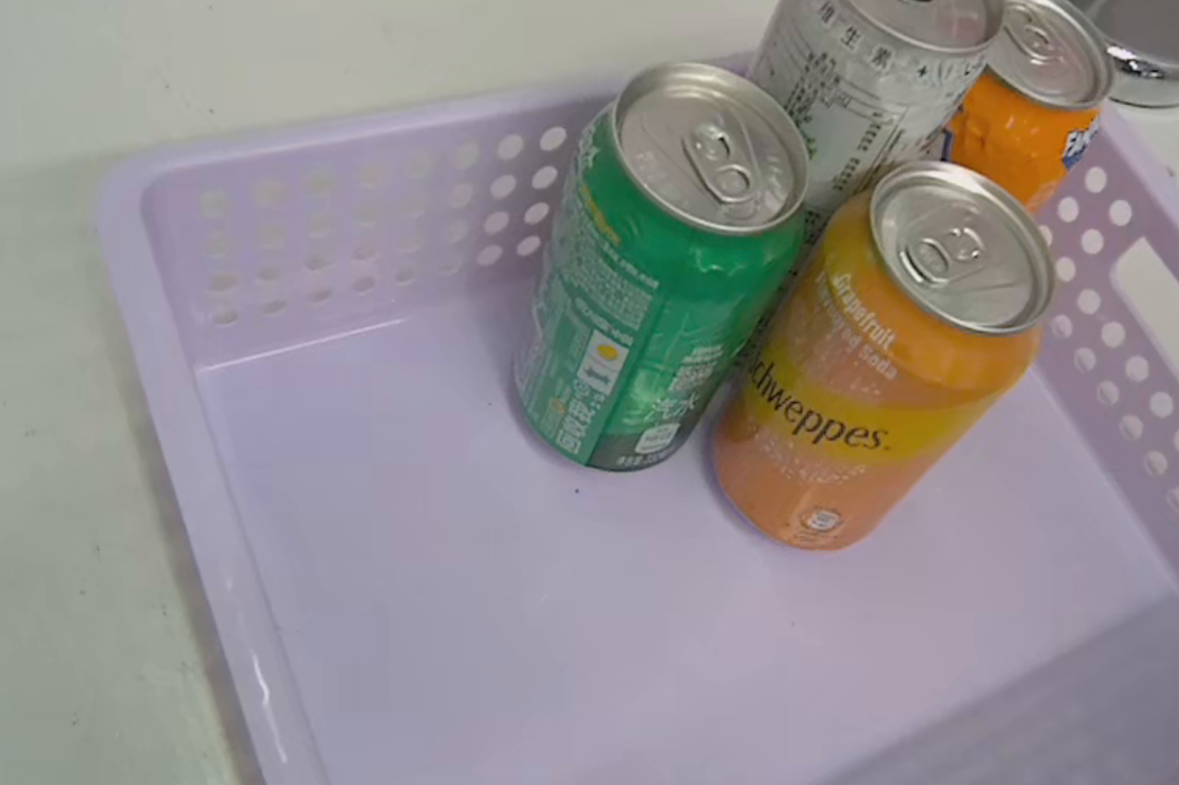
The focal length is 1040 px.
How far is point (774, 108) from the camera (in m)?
0.288
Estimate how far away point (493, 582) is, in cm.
33.0
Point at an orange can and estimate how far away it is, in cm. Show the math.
Location: (895, 346)
Endpoints: (771, 534), (1002, 187)
Size in pixels = sqrt((1002 - 771)^2 + (534 - 187)^2) = 417 px
Physical size ≈ 12.0 cm
Depth = focal length * physical size / size in pixels = 1040 * 12.0 / 417 = 29.9 cm
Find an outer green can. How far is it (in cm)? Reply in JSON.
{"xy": [676, 243], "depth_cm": 26.8}
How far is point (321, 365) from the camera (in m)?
0.350
